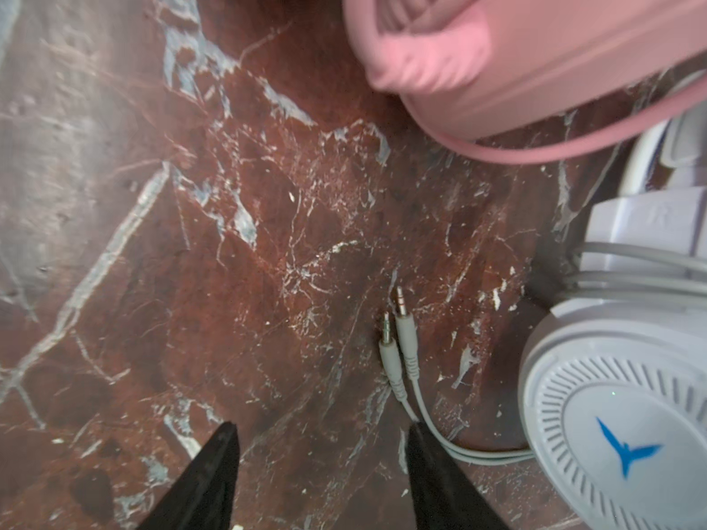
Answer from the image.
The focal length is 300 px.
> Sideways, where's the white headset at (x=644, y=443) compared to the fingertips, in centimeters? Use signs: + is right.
11.1
